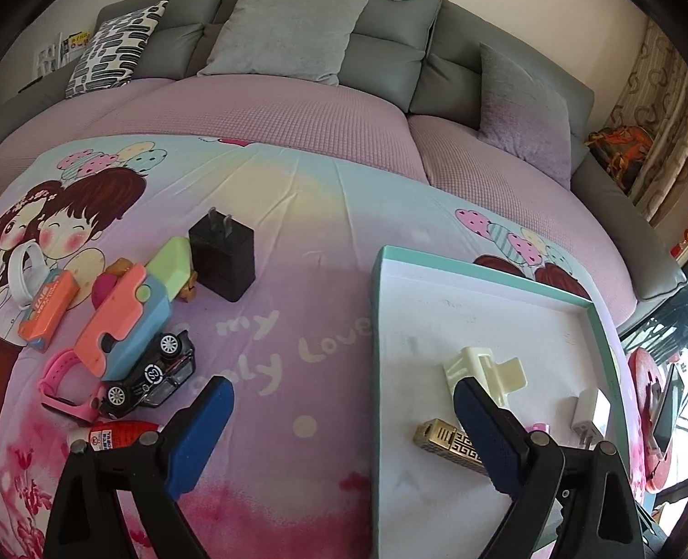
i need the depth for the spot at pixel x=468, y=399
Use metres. About 0.094 m.
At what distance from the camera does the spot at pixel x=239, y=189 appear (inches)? About 10.2 in.
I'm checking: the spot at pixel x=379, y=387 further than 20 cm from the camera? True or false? False.
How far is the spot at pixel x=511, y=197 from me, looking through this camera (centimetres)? About 44.8 cm.
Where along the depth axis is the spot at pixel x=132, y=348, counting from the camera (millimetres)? About 118 mm.
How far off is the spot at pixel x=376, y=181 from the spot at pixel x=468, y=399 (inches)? About 11.1 in.
